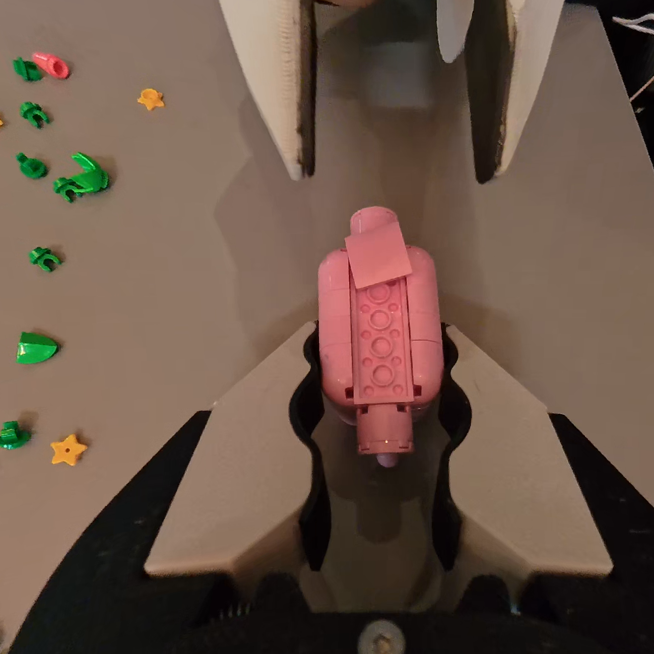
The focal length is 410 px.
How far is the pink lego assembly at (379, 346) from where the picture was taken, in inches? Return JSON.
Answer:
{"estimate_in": 4.3}
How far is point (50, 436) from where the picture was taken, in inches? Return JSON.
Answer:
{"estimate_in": 5.8}
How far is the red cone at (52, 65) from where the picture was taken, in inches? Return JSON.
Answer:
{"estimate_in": 7.7}
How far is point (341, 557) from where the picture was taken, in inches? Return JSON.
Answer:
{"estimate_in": 5.2}
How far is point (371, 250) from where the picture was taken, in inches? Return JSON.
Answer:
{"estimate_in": 4.5}
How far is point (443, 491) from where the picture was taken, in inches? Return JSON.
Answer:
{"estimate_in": 3.1}
